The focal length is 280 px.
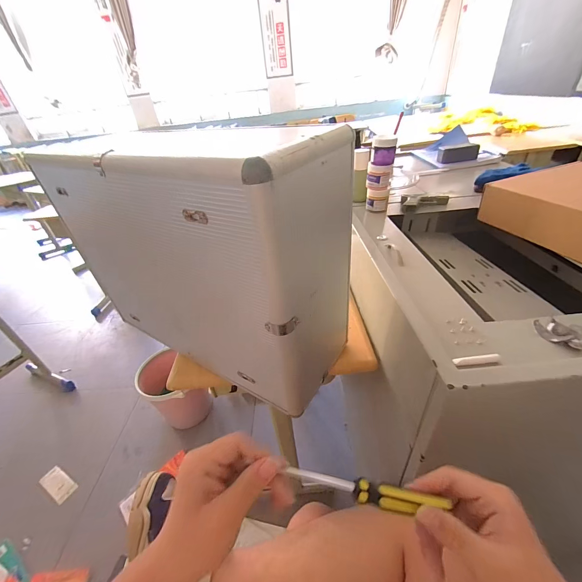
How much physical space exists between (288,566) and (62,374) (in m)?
1.519

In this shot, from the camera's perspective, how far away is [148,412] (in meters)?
1.208

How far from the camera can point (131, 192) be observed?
54.6cm

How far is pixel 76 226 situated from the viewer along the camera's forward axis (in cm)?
52.8

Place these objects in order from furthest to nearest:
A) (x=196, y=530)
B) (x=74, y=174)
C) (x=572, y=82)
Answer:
(x=572, y=82) > (x=74, y=174) > (x=196, y=530)

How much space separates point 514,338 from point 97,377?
172.1 centimetres

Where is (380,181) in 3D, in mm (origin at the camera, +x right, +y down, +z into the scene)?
(217, -265, 675)

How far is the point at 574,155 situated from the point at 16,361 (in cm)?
291.0

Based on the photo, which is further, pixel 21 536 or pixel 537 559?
pixel 21 536

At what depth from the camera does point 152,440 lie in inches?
46.10

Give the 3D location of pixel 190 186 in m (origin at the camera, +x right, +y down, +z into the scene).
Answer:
(-0.218, -0.225, 0.603)

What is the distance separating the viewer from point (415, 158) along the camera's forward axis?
1079mm

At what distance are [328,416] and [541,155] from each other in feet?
6.036

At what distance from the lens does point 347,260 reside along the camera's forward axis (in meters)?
0.426

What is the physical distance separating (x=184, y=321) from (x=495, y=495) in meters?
0.627

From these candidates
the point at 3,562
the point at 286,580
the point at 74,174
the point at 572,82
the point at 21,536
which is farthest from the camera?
the point at 572,82

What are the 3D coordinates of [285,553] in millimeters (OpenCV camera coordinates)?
(-8, 381, 405)

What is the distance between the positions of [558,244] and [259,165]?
1.947ft

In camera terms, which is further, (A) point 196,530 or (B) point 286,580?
(B) point 286,580

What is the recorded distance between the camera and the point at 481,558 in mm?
202

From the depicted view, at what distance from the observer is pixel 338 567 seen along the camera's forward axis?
372 mm

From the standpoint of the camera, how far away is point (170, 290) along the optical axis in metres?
0.650

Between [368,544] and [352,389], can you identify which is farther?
[352,389]
